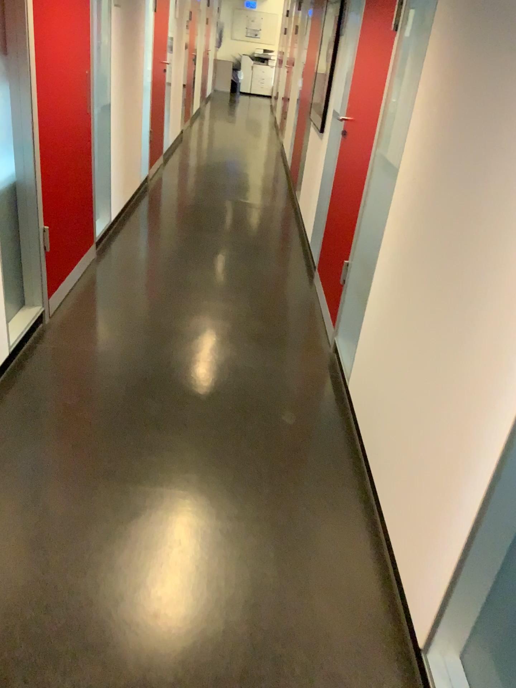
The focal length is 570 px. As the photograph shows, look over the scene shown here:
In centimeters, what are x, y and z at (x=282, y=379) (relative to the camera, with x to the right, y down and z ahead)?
(12, 20, 274)

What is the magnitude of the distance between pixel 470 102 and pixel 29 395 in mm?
1939

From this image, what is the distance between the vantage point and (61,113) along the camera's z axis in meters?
2.82

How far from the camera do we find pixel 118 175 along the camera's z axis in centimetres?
443

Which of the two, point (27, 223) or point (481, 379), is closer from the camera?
point (481, 379)

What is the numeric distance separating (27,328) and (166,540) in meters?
1.49

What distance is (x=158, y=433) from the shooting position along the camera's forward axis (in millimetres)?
2277

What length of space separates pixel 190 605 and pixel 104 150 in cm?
309

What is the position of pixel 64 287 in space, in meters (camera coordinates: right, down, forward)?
(-1.09, -0.28, 3.23)

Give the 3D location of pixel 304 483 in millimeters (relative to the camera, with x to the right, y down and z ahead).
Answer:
(172, 544, 2113)

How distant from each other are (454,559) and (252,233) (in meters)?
3.71

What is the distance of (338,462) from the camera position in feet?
7.33

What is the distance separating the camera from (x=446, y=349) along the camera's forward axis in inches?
58.5

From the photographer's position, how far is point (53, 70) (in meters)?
2.66

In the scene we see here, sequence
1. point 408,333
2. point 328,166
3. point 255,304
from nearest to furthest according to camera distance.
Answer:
point 408,333, point 255,304, point 328,166

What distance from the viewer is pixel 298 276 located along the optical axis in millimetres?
3971

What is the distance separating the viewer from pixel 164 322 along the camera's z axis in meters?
3.11

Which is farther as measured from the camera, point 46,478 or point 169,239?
point 169,239

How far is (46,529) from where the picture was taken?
1.77 metres

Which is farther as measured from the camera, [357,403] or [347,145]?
[347,145]

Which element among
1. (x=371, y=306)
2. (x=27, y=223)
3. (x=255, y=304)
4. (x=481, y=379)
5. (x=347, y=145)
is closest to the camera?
(x=481, y=379)

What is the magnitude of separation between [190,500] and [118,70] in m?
3.36

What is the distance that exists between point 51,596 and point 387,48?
2.57m
